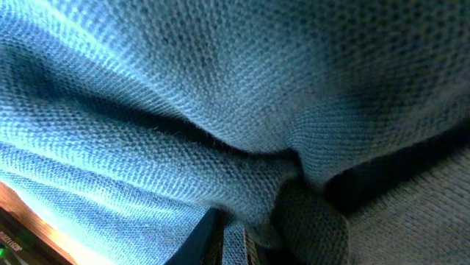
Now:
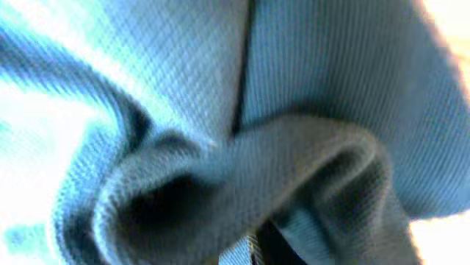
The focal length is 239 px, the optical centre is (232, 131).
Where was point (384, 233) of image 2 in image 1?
out of view
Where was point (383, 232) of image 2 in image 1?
out of view
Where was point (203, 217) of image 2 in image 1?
moved
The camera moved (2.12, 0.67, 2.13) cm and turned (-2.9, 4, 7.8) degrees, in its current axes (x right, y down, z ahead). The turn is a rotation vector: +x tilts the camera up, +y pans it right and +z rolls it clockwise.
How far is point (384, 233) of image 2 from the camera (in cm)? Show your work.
In image 1: out of view, so can't triangulate
Estimated depth ≈ 9.1 cm
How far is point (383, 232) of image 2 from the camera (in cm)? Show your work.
In image 1: out of view, so can't triangulate
Estimated depth ≈ 9.1 cm
